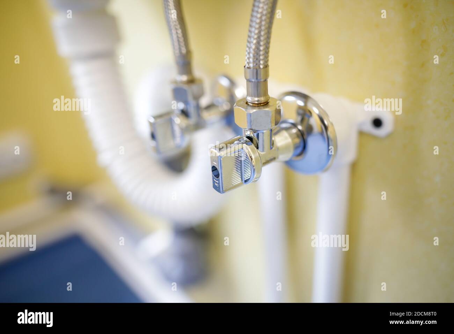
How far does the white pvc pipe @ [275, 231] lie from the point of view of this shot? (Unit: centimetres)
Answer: around 35.9cm
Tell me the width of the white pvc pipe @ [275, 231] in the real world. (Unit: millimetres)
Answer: around 17mm
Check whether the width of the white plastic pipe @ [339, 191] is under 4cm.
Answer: yes
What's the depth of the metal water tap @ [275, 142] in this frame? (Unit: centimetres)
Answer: around 26.7cm
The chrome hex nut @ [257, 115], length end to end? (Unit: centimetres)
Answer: around 2.4cm
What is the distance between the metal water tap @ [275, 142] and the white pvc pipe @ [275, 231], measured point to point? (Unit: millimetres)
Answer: around 112mm
